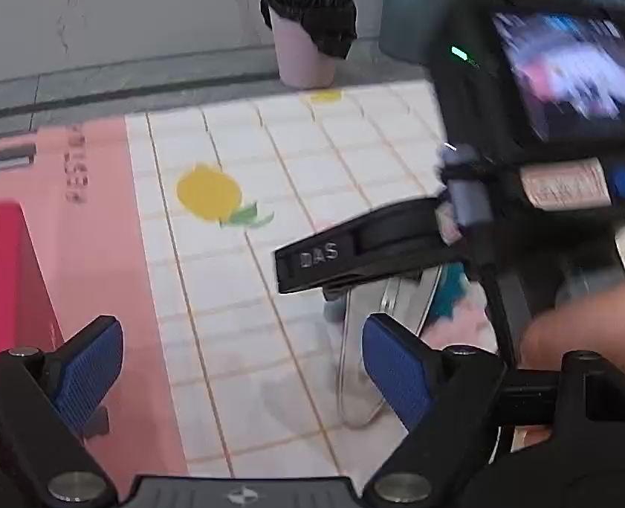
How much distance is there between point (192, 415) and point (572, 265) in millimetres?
193

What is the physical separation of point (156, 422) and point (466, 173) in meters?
0.197

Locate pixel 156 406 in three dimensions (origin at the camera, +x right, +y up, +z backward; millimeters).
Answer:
(-78, -80, -271)

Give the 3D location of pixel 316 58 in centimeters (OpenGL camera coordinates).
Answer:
(1.6, 49.0, -134.0)

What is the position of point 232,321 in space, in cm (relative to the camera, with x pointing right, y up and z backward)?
(-4.5, -3.9, -31.7)

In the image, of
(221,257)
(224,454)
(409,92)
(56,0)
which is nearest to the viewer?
(224,454)

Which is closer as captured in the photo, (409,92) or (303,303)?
(303,303)

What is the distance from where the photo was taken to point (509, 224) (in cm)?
14.7

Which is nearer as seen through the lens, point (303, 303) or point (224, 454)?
point (224, 454)

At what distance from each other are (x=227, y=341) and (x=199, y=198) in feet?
0.435

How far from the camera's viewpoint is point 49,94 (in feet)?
4.401

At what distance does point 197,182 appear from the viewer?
40.8cm

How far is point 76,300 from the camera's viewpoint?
1.036 feet

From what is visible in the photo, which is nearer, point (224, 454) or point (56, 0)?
point (224, 454)

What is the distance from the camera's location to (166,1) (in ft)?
4.690

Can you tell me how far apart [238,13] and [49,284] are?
4.634 feet

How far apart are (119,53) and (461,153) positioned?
5.126ft

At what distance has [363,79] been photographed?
1497 millimetres

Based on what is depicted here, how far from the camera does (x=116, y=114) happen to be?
1282 mm

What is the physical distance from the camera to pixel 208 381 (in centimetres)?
28.5

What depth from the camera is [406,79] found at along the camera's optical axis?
5.025ft

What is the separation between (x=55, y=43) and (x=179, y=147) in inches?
49.20

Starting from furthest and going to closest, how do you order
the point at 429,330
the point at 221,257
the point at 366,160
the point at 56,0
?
the point at 56,0
the point at 366,160
the point at 221,257
the point at 429,330
